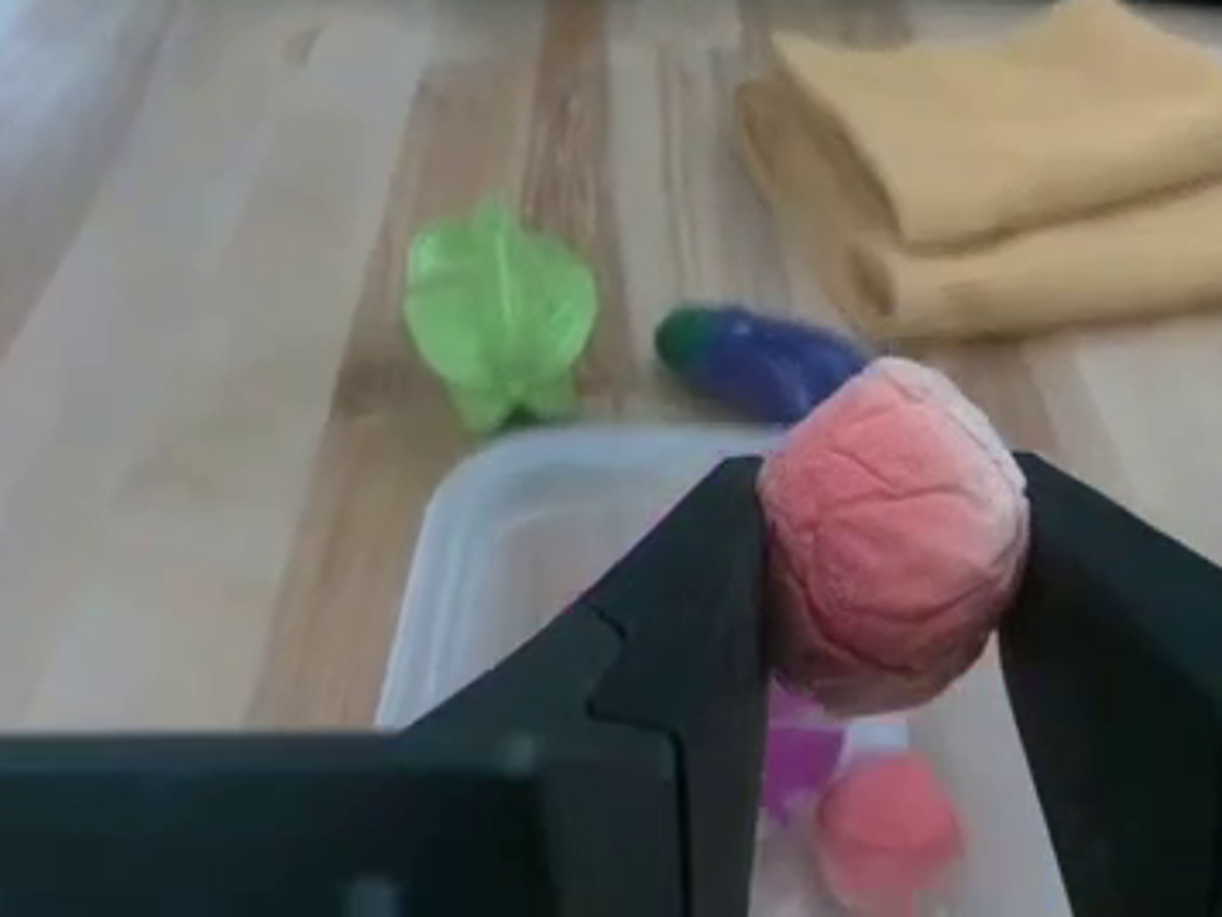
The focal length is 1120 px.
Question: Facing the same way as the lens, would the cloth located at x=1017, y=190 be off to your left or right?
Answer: right

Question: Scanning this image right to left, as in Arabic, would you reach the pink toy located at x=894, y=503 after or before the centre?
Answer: before

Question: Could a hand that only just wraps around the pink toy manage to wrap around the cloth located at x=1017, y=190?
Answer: no

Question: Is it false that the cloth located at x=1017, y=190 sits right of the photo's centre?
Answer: no

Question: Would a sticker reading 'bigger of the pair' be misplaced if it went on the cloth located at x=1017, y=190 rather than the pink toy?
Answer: no

